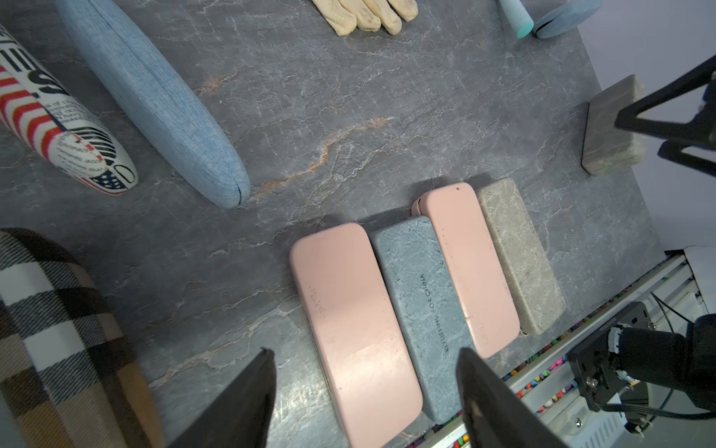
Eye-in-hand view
the point at (647, 104)/the point at (612, 309) farther from lens	the point at (612, 309)
the point at (580, 351)/the point at (638, 25) farther from lens	the point at (638, 25)
the point at (93, 88)/the point at (606, 431) farther from lens	the point at (606, 431)
